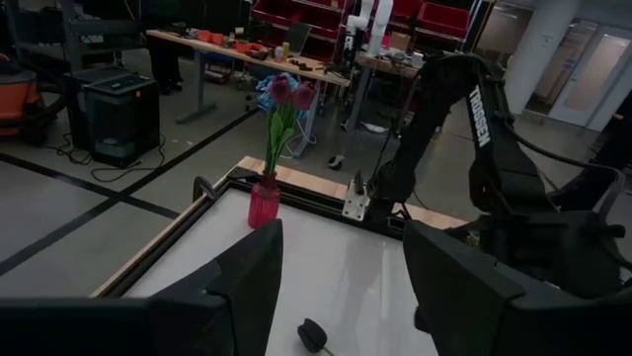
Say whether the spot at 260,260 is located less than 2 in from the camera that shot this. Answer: No
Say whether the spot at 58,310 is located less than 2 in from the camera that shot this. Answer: Yes
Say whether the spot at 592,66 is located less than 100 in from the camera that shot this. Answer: No
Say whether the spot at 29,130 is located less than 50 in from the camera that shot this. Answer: No
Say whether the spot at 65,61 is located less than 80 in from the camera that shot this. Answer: No
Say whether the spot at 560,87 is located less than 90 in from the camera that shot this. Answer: No
